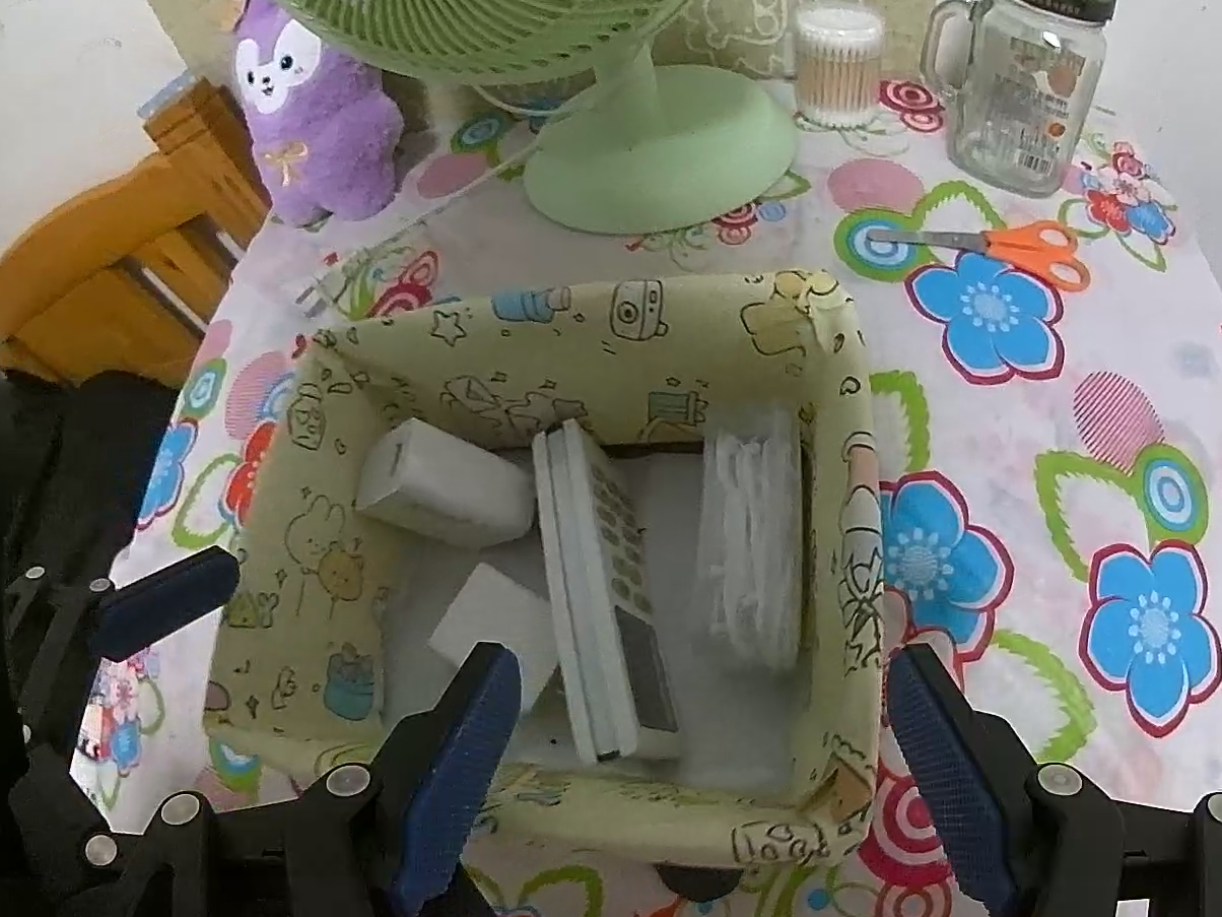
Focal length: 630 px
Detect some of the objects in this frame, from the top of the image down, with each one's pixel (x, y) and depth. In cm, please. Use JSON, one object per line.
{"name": "white round object", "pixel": [826, 24], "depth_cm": 29.2}
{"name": "cotton swab container", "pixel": [839, 47], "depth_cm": 29.5}
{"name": "orange scissors", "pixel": [1045, 250], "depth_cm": 29.4}
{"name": "white box", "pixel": [422, 478], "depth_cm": 19.8}
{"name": "clear plastic bag", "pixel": [748, 561], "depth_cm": 19.6}
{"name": "white box", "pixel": [490, 606], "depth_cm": 21.1}

